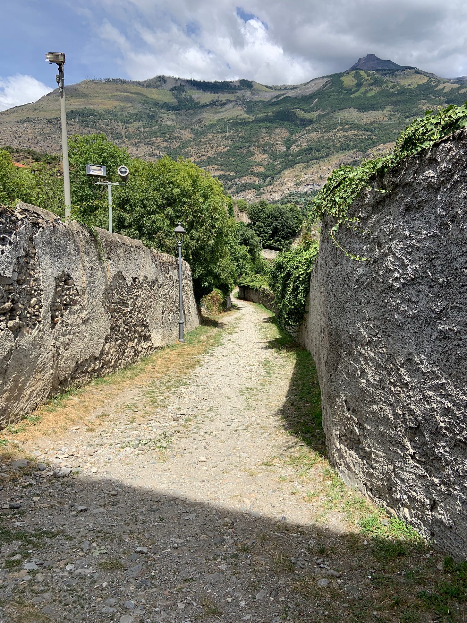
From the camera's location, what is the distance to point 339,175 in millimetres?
3963

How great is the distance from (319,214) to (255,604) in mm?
3846

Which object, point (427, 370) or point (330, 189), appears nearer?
point (427, 370)

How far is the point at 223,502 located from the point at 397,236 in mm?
2914

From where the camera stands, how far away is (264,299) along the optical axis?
105 feet

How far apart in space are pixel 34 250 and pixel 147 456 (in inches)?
121

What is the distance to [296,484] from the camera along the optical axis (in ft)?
12.9

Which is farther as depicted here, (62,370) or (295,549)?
(62,370)

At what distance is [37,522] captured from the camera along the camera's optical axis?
9.98ft

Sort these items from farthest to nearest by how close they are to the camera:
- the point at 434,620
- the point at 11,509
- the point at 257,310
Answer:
1. the point at 257,310
2. the point at 11,509
3. the point at 434,620

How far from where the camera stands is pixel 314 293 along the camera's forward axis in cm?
846

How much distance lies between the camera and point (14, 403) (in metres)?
4.66

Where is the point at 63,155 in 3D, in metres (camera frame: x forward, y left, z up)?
(8.98, 4.06, 3.73)

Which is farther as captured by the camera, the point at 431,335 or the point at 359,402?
the point at 359,402

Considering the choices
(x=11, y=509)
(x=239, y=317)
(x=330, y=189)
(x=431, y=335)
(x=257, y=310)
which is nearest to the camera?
(x=431, y=335)

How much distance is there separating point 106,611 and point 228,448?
2774 millimetres

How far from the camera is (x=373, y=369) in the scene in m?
3.23

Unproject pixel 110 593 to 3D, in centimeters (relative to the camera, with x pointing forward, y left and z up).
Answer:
(240, 78, -180)

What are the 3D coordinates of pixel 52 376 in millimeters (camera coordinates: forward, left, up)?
(5535, 2664, -960)

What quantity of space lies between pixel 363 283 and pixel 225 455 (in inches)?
109

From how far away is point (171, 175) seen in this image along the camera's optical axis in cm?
1630

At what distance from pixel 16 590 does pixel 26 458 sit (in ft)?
6.43

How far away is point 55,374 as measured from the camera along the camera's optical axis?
18.4ft
